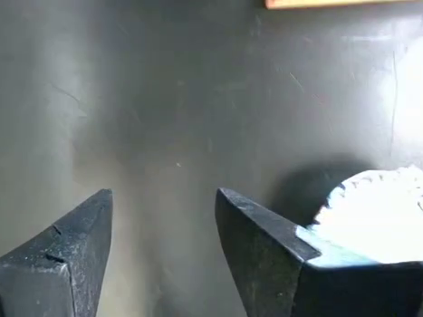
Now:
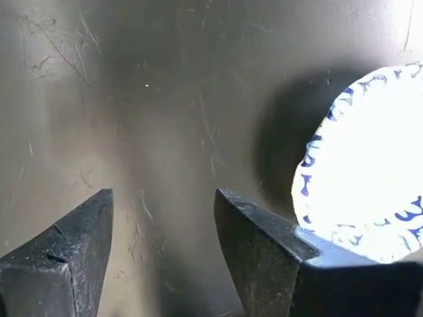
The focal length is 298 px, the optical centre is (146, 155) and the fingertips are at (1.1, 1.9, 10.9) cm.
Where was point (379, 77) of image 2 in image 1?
[367, 178]
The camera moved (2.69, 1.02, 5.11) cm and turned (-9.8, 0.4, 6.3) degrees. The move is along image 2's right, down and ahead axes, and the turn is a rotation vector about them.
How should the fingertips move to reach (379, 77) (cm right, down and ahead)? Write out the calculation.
In image 1: (367, 178)
Lens distortion: small
With the camera's turn undone = (367, 178) rotated by (9.8, -0.4, -6.3) degrees = (364, 103)
Parallax in y = 103 - 77 = 26 px
Pixels from centre = 103 - 155 = -52 px
Depth = (focal length * move down - pixels from centre * move ahead) / parallax = (298 * 1.02 - (-52) * 5.11) / 26 = (303.96 - (-265.72)) / 26 = 569.68 / 26 = 21.9 cm
Right of the camera ~ 17.4 cm
Down from the camera ~ -5.9 cm
From the fingertips = (right, down, depth) - fingertips = (17.4, -5.9, 21.9) - (1.1, 1.9, 10.9) = (16.3, -7.8, 11.0) cm
Between the fingers? no
